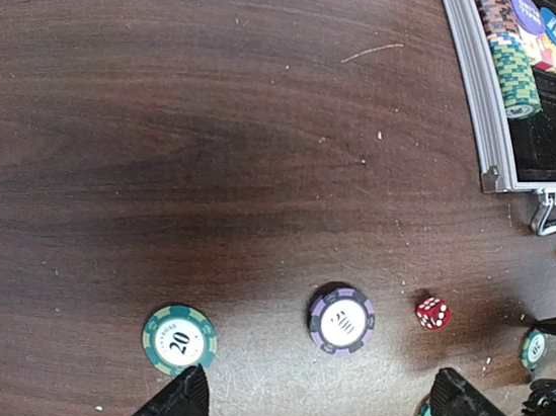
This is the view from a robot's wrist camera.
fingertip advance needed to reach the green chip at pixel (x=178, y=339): 5 cm.
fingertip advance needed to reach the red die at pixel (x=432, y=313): 9 cm.
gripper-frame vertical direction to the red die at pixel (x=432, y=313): Down.
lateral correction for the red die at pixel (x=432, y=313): Right.
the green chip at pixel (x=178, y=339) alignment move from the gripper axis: Left: 7 cm; down: 4 cm.
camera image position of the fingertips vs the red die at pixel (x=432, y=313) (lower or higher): Lower.
